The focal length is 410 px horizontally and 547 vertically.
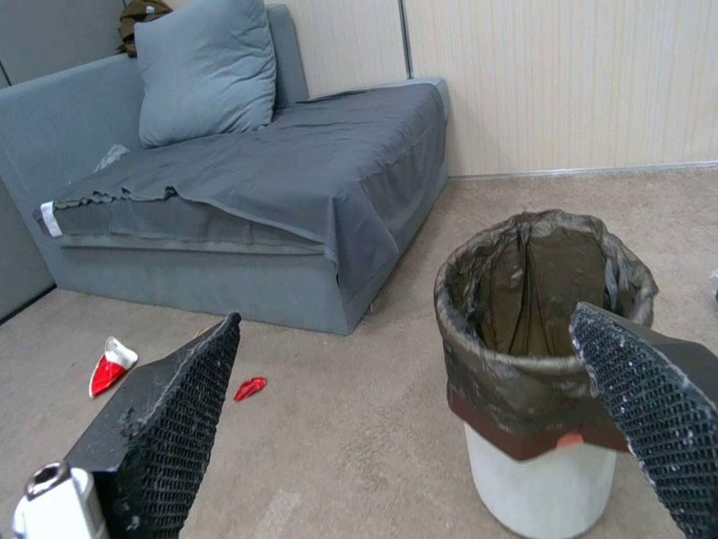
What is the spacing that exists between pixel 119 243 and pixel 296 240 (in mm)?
606

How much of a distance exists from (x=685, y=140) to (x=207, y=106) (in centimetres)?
139.9

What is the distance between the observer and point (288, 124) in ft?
4.062

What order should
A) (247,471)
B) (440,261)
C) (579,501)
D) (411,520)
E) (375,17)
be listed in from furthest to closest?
1. (375,17)
2. (440,261)
3. (247,471)
4. (411,520)
5. (579,501)

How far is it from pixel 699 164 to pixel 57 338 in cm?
184.0

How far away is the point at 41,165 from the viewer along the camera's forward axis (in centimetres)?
137.7

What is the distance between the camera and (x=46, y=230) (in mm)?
1357

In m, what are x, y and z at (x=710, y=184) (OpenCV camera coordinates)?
(0.883, -0.160, 0.996)

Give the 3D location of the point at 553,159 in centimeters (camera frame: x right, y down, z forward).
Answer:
(59.4, -25.1, 123.8)

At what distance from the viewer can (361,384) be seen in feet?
2.628

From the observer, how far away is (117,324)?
1200 millimetres

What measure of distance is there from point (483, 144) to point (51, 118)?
1.420m

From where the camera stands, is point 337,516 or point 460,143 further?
point 460,143

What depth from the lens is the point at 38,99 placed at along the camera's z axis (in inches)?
53.58

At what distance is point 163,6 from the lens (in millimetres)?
1671

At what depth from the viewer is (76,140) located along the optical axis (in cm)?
144.5

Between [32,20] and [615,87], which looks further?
[32,20]

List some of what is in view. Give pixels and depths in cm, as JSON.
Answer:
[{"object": "small red scrap", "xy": [251, 388], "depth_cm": 85.7}, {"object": "trash bin", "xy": [543, 374], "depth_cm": 37.6}, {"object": "red-and-white wrapper", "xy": [112, 364], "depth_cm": 98.3}]
